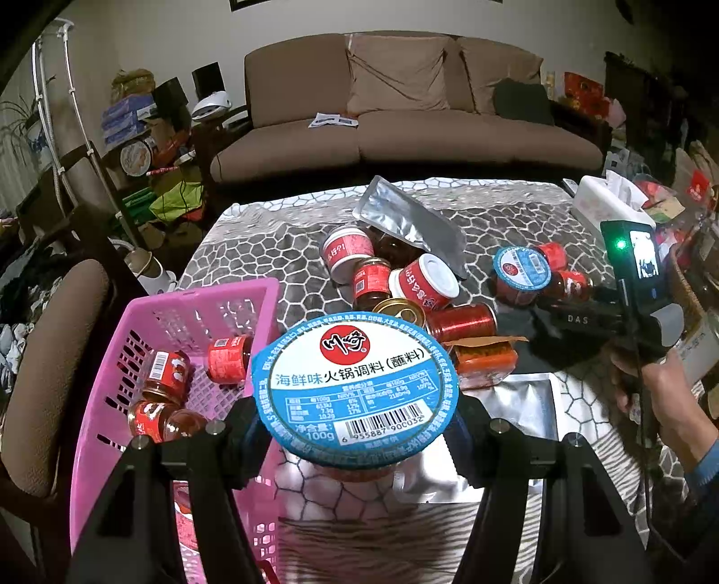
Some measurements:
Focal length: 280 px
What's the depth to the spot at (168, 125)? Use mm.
Estimated at 1148 millimeters.
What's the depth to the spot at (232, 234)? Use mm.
Estimated at 484 millimeters.
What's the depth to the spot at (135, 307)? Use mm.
Estimated at 243 millimeters.
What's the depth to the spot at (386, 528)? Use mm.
Estimated at 170 millimeters.
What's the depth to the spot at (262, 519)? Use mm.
Estimated at 149 millimeters.
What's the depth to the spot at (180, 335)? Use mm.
Estimated at 278 millimeters.
